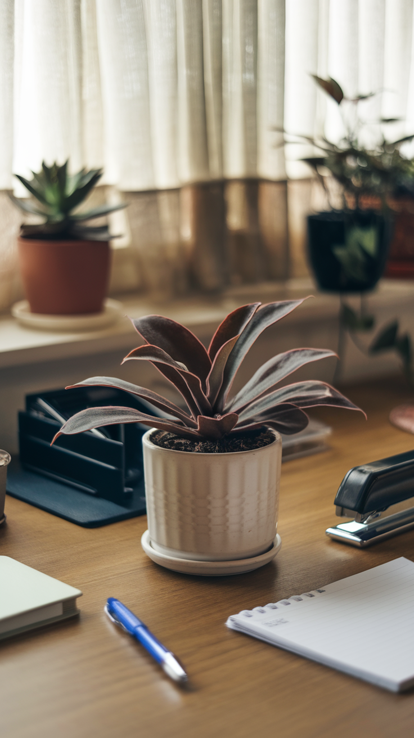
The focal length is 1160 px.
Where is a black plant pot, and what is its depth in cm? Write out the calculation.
Pixel: (348, 248)
Edges: (324, 289), (370, 210)
Apparent span = √((370 − 324)² + (289 − 210)²) = 91 px
True span ≈ 13.4 cm
Depth = focal length × true span ÷ apparent span = 1160 × 13.4 ÷ 91 = 170.8 cm
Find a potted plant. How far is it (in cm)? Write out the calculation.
Pixel: (213, 439)
Edges: (200, 572), (233, 311)
Apparent span = √((233 − 200)² + (572 − 311)²) = 263 px
True span ≈ 23.7 cm
Depth = focal length × true span ÷ apparent span = 1160 × 23.7 ÷ 263 = 104.5 cm
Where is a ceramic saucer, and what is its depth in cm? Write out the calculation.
Pixel: (210, 565)
Edges: (145, 553), (271, 560)
Apparent span = √((271 − 145)² + (560 − 553)²) = 126 px
True span ≈ 11.2 cm
Depth = focal length × true span ÷ apparent span = 1160 × 11.2 ÷ 126 = 103.1 cm
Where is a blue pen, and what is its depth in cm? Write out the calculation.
Pixel: (144, 638)
Edges: (108, 598), (186, 680)
Apparent span = √((186 − 108)² + (680 − 598)²) = 113 px
True span ≈ 9.1 cm
Depth = focal length × true span ÷ apparent span = 1160 × 9.1 ÷ 113 = 93.4 cm
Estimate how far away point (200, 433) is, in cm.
104.1
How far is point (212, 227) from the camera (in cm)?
168.3
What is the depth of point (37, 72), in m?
1.489
